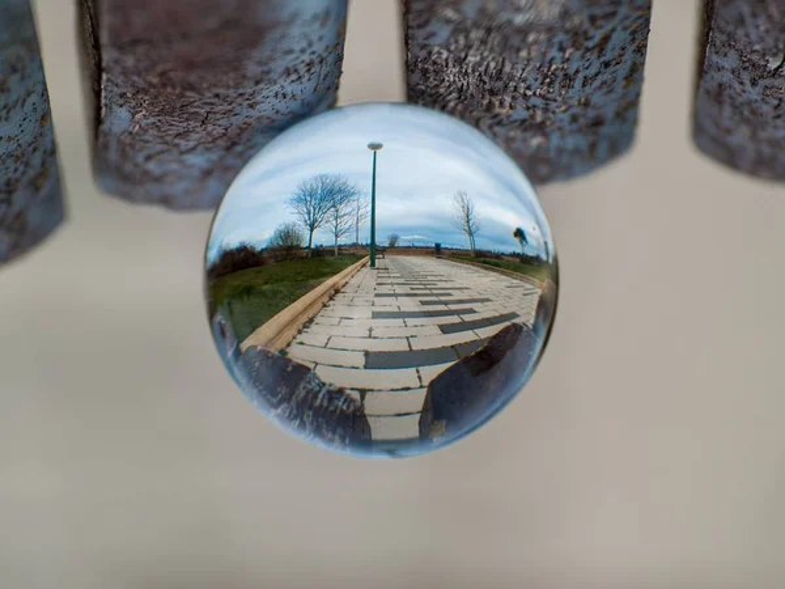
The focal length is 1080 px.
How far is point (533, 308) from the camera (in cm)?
25.5
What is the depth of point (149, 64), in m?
0.277
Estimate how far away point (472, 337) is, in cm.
24.6
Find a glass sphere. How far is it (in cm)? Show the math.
Position in the image: (381, 279)
Opposite edges: (336, 449), (425, 109)
Apparent size = √((425 − 336)² + (449 − 109)²) = 351 px
Actual size ≈ 8.0 cm
Distance from the camera = focal length × actual size ÷ apparent size = 1080 × 8.0 ÷ 351 = 24.6 cm
